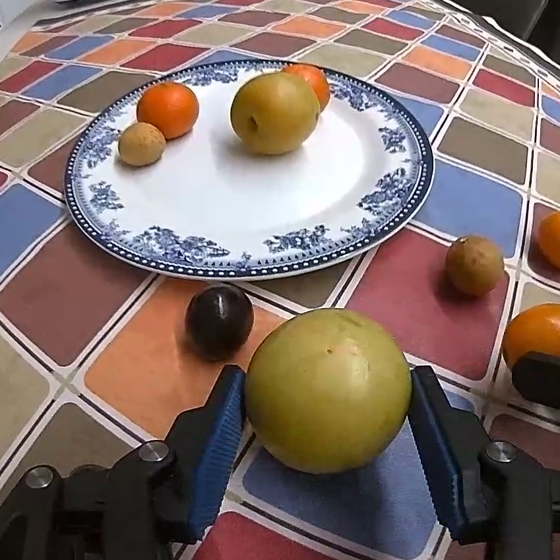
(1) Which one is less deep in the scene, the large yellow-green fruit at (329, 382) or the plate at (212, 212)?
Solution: The large yellow-green fruit is in front.
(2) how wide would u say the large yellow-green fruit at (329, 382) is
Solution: 0.045 m wide.
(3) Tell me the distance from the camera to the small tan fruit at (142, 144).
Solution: 0.201 m, roughly.
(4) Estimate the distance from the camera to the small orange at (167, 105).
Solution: Around 0.214 m.
